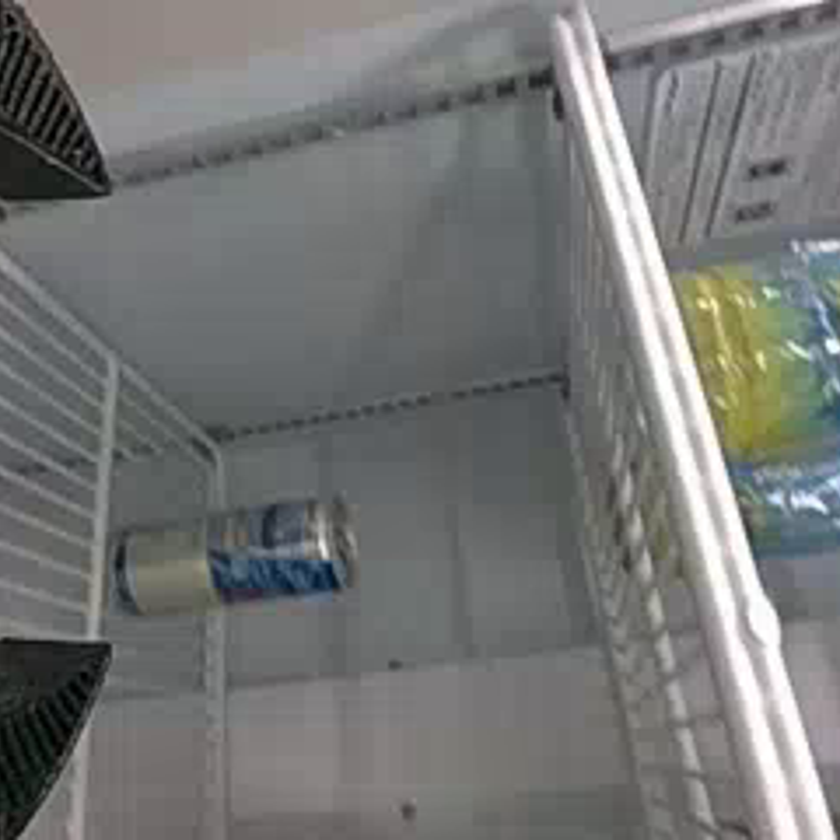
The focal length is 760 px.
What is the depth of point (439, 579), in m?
0.562
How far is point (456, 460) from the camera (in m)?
0.591
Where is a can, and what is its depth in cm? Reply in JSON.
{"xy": [264, 551], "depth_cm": 39.9}
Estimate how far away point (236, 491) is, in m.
0.617
